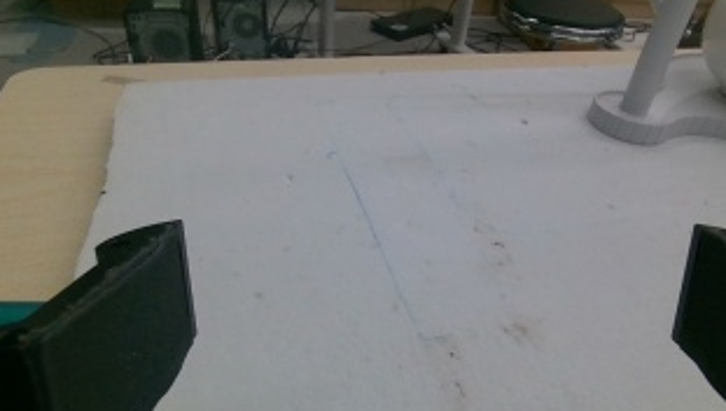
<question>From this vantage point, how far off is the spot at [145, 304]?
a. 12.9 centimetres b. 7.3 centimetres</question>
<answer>b.</answer>
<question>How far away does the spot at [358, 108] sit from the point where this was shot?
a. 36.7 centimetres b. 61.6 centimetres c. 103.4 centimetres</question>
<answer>a.</answer>
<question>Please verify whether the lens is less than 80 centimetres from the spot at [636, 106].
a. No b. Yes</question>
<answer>b.</answer>
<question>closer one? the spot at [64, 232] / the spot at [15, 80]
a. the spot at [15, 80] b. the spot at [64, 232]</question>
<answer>b.</answer>
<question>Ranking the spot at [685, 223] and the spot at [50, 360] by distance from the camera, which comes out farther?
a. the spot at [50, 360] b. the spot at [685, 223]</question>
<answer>b.</answer>
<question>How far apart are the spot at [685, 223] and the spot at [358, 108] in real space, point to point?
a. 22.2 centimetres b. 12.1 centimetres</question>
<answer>a.</answer>
